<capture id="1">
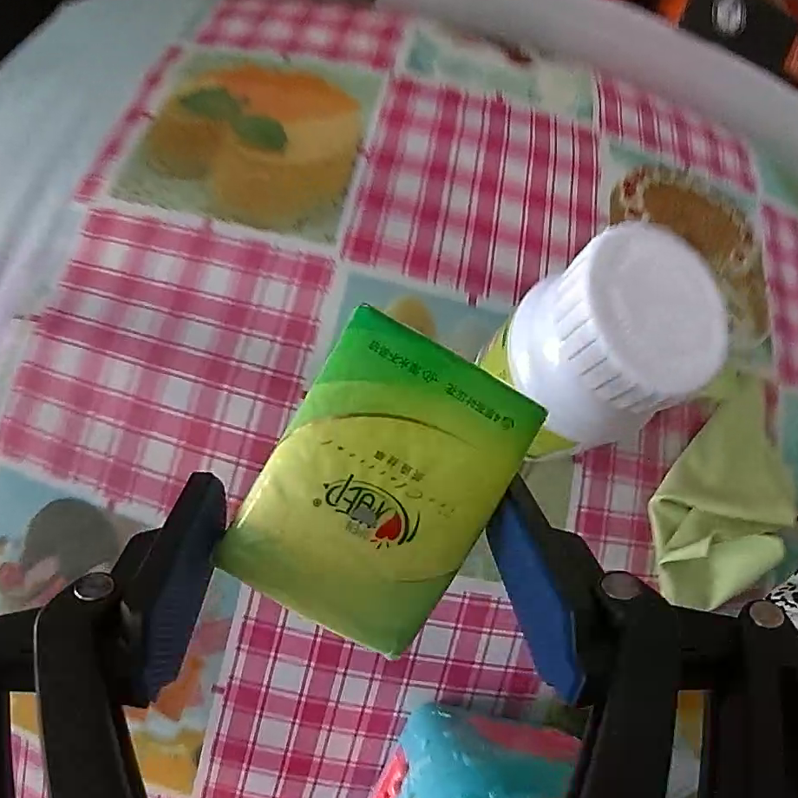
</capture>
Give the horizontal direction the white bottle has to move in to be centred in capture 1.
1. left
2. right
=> 1
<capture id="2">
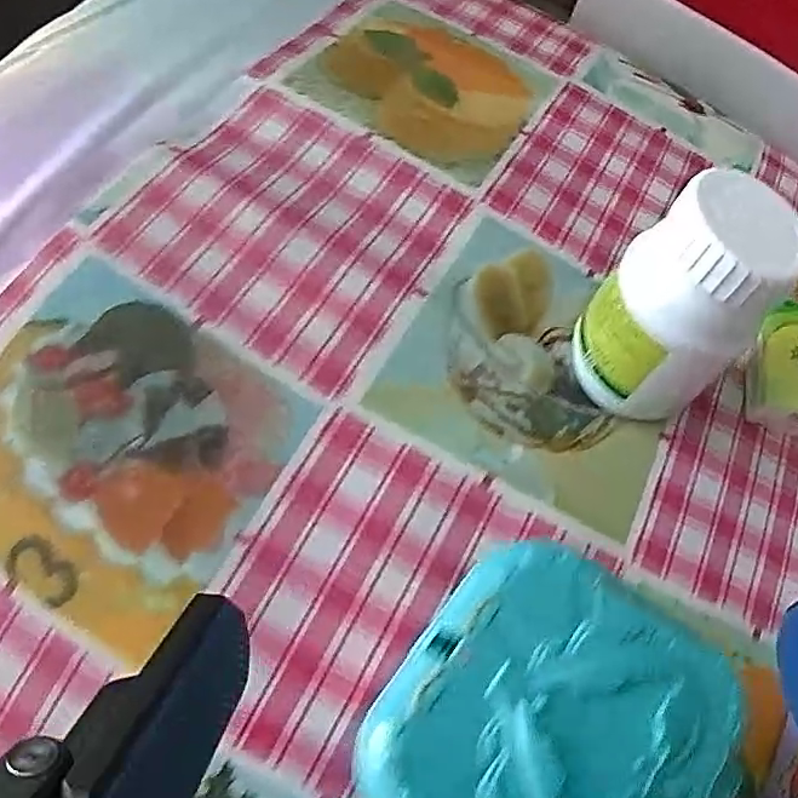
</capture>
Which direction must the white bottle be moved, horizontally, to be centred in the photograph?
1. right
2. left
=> 2
